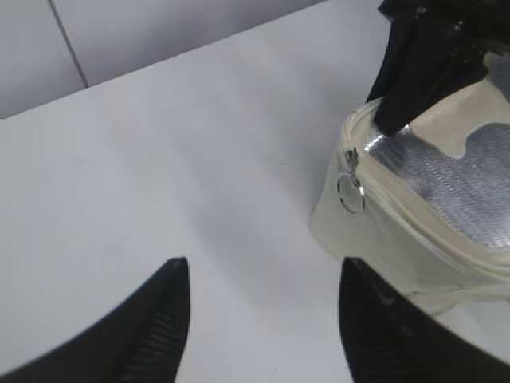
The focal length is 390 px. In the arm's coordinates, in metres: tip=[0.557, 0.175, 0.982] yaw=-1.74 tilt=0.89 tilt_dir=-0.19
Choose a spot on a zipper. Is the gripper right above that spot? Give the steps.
Zipper: pixel (350, 191)
Going straight down, the gripper lands at: (251, 357)
Gap right in the picture ~ 0.060 m
Gap up in the picture ~ 0.088 m
Picture right, in the arm's axes = (cos(yaw), sin(yaw)) = (cos(-1.74), sin(-1.74)) = (-0.168, -0.986)
Picture up, in the arm's axes = (-sin(yaw), cos(yaw)) = (0.986, -0.168)
Move = gap right * picture right + gap up * picture up = 0.060 * (-0.168, -0.986) + 0.088 * (0.986, -0.168) = (0.077, -0.074) m
New position = tip + move = (0.557, 0.175) + (0.077, -0.074) = (0.634, 0.101) m
Distance to move = sqrt(0.077**2 + (-0.074)**2) = 0.107 m
Lined up (within 0.02 m)? 0.107 >= 0.02, so no
